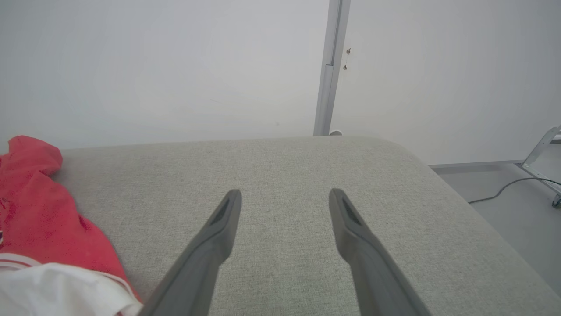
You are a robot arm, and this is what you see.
| the vertical post at (328,65) depth from viewpoint | 539 millimeters |
| the garment at (40,214) depth value | 204 millimeters |
| the spot at (363,79) depth (from camera) | 571 millimeters |
| estimated 3D distance, the vertical post at (328,65) to the spot at (472,242) | 454 millimeters |
